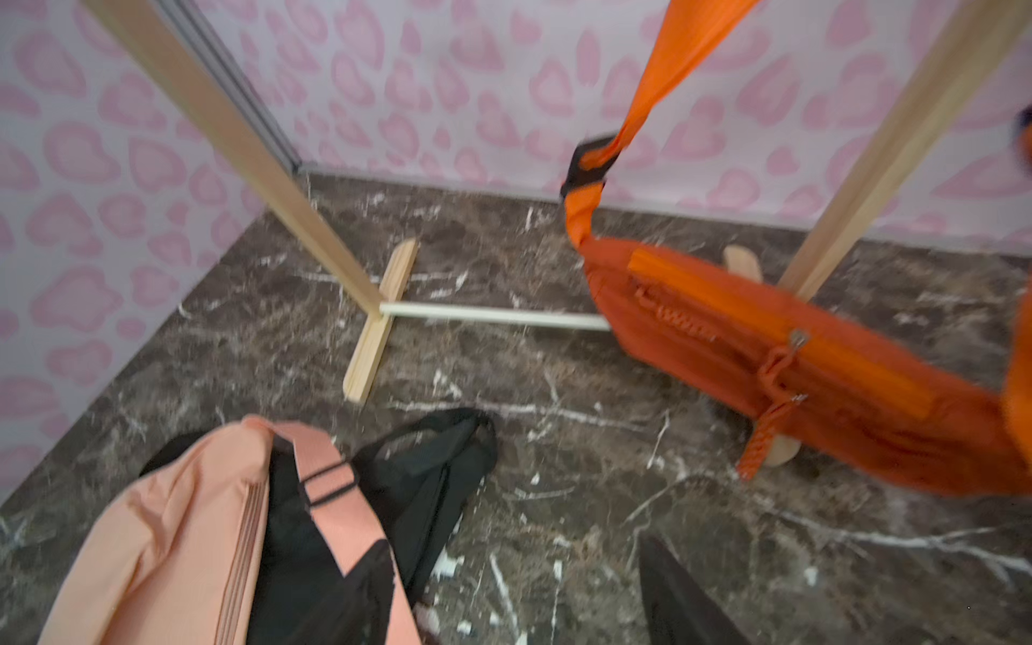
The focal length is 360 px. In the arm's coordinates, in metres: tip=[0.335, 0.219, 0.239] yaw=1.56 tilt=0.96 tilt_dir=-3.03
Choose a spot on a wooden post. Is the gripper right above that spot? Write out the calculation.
Wooden post: at (890, 166)
Going straight down, the gripper lands at: (571, 529)
Error right in the image ≈ 0.191 m
Error up in the image ≈ 0.164 m
Image right, in the arm's axes = (cos(yaw), sin(yaw)) = (cos(1.56), sin(1.56)) = (0.011, 1.000)
Image up, in the arm's axes = (-sin(yaw), cos(yaw)) = (-1.000, 0.011)
Move = error right × image right + error up × image up = 0.191 × (0.011, 1.000) + 0.164 × (-1.000, 0.011) = (-0.162, 0.193) m
Goal = tip + move = (0.335, 0.219) + (-0.162, 0.193) = (0.173, 0.412) m
Length of the move = √((-0.162)² + 0.193²) = 0.252 m
Lined up (within 0.02 m)? 0.252 ≥ 0.02, so no
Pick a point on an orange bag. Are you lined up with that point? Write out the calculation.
Orange bag: at (829, 386)
Going straight down, the gripper lands at: (571, 529)
Error right in the image ≈ 0.183 m
Error up in the image ≈ 0.082 m
Image right, in the arm's axes = (cos(yaw), sin(yaw)) = (cos(1.56), sin(1.56)) = (0.011, 1.000)
Image up, in the arm's axes = (-sin(yaw), cos(yaw)) = (-1.000, 0.011)
Move = error right × image right + error up × image up = 0.183 × (0.011, 1.000) + 0.082 × (-1.000, 0.011) = (-0.080, 0.184) m
Goal = tip + move = (0.335, 0.219) + (-0.080, 0.184) = (0.255, 0.403) m
Length of the move = √((-0.080)² + 0.184²) = 0.201 m
Lined up (within 0.02 m)? 0.201 ≥ 0.02, so no
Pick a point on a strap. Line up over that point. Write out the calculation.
Strap: at (700, 23)
Going straight down, the gripper lands at: (571, 529)
Error right in the image ≈ 0.080 m
Error up in the image ≈ 0.186 m
Image right, in the arm's axes = (cos(yaw), sin(yaw)) = (cos(1.56), sin(1.56)) = (0.011, 1.000)
Image up, in the arm's axes = (-sin(yaw), cos(yaw)) = (-1.000, 0.011)
Move = error right × image right + error up × image up = 0.080 × (0.011, 1.000) + 0.186 × (-1.000, 0.011) = (-0.185, 0.082) m
Goal = tip + move = (0.335, 0.219) + (-0.185, 0.082) = (0.150, 0.301) m
Length of the move = √((-0.185)² + 0.082²) = 0.202 m
Lined up before moving (within 0.02 m)? 0.202 ≥ 0.02, so no
